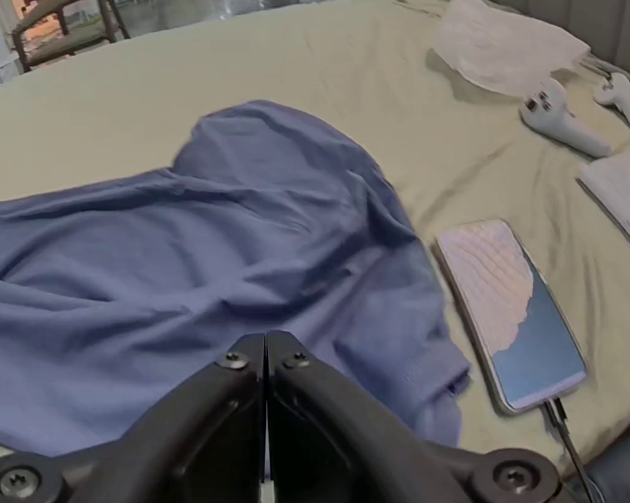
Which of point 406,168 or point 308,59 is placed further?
point 308,59

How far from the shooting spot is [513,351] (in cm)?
21.0

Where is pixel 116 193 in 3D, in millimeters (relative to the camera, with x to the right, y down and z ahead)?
(-205, -55, 321)

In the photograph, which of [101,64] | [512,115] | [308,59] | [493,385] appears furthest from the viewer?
[101,64]

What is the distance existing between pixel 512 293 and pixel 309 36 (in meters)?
0.652

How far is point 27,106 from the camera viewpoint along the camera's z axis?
0.600 metres

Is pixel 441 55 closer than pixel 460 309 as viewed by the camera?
No

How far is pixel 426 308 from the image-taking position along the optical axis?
0.756 feet

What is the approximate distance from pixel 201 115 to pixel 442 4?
0.786 m

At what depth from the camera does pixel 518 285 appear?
0.241 meters

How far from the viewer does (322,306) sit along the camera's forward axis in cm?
23.6

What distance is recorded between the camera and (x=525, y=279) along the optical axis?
0.243 meters

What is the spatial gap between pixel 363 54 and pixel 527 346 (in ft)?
1.746

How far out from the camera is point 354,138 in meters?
0.383

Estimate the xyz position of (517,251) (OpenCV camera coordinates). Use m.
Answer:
(0.165, 0.007, 0.261)

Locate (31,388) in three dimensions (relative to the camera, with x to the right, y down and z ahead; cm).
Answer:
(-18.3, 10.5, 17.7)

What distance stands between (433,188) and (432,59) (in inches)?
13.12

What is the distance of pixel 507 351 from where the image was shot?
0.691 ft

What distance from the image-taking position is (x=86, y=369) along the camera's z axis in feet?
0.631

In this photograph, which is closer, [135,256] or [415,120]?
[135,256]

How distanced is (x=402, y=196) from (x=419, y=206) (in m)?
0.020

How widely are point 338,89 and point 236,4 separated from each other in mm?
4025

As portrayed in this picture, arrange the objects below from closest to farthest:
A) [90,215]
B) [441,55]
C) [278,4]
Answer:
1. [90,215]
2. [441,55]
3. [278,4]
